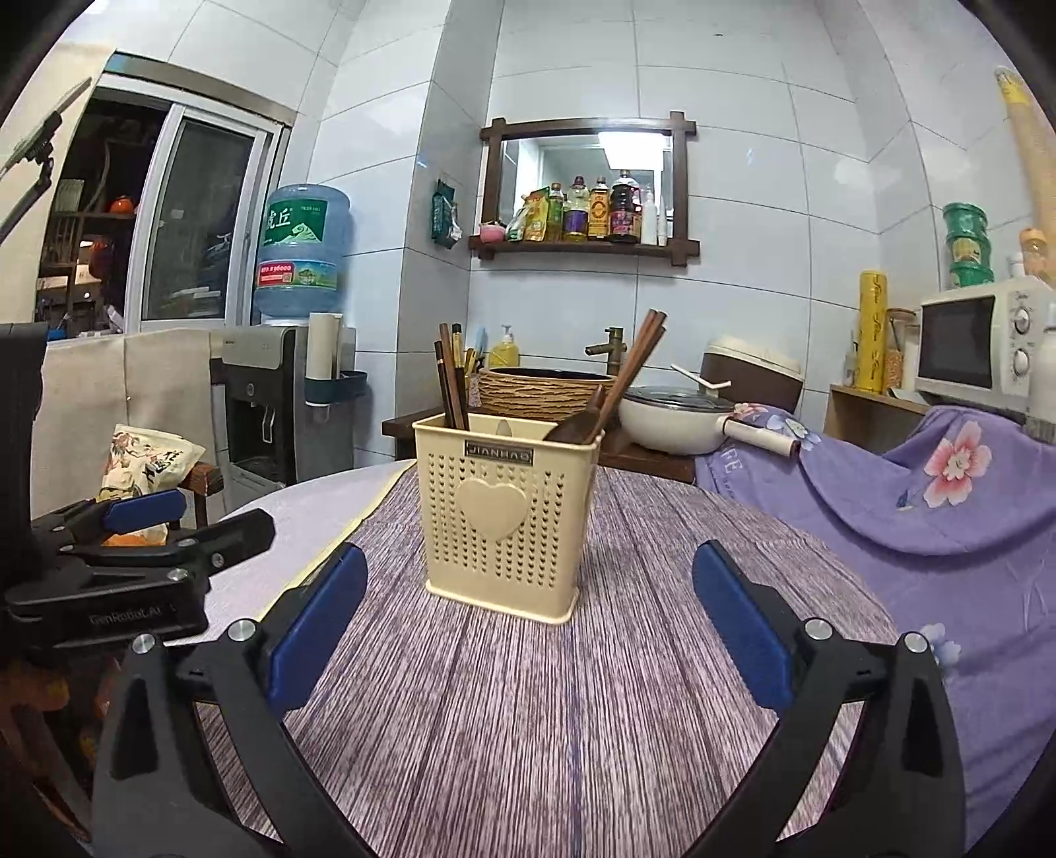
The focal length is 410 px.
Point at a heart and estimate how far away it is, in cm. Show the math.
Pixel: (496, 511)
Endpoints: (463, 482), (518, 525)
Span in the image = √((518 - 463)² + (525 - 482)²) = 70 px
Real span ≈ 5.3 cm
Depth = focal length · real span / span in the image = 410 · 5.3 / 70 = 31.0 cm
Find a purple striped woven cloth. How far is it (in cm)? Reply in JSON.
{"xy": [463, 731], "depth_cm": 19.2}
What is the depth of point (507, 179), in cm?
130.0
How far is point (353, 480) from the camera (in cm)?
58.9
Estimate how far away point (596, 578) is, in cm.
38.2
